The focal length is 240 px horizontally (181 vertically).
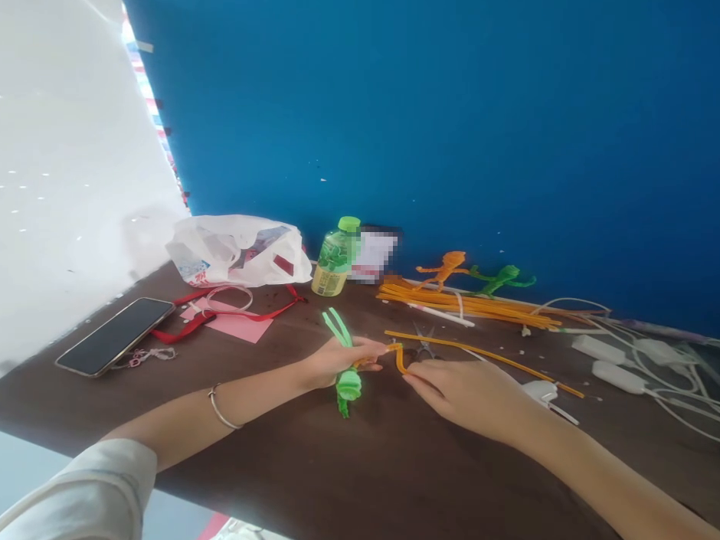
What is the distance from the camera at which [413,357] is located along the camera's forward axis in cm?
41.8

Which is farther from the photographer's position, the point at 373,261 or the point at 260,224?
the point at 373,261

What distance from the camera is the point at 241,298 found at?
16.60 inches

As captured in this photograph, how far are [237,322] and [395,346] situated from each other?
251mm

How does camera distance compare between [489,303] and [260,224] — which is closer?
[260,224]

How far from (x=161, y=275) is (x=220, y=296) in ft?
0.49

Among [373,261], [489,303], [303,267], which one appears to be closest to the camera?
[303,267]

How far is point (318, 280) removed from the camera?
1.485 ft

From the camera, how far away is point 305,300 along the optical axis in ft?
1.50

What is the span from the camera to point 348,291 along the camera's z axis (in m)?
0.51

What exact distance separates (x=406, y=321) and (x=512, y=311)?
0.22 metres

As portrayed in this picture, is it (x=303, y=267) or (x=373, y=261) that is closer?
(x=303, y=267)

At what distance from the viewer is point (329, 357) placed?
31.1cm

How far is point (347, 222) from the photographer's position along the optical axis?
36.3 centimetres

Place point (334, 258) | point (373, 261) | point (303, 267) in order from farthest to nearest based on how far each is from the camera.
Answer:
point (373, 261)
point (334, 258)
point (303, 267)

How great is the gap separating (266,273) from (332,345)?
19.1 cm

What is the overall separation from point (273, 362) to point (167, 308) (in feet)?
0.70

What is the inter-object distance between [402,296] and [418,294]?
0.04m

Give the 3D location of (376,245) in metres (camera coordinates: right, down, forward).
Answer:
(0.030, -0.067, 0.516)

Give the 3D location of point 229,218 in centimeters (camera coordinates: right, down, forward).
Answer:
(-20.7, -11.0, 35.8)

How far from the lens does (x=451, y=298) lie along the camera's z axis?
0.55 meters

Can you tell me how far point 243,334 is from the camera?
0.36m

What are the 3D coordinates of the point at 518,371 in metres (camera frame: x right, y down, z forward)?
(0.238, 0.211, 0.453)
